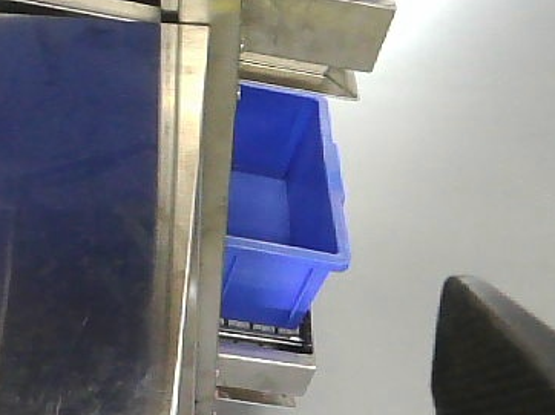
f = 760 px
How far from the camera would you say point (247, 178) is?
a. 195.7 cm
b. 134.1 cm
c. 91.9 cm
b. 134.1 cm
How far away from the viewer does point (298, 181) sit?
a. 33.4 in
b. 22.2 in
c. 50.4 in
c. 50.4 in
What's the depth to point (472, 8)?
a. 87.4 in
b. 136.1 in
a. 87.4 in
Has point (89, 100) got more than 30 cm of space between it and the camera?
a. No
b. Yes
b. Yes
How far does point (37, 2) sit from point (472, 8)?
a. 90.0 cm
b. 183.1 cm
b. 183.1 cm
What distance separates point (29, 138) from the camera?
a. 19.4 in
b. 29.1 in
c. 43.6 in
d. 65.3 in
a. 19.4 in
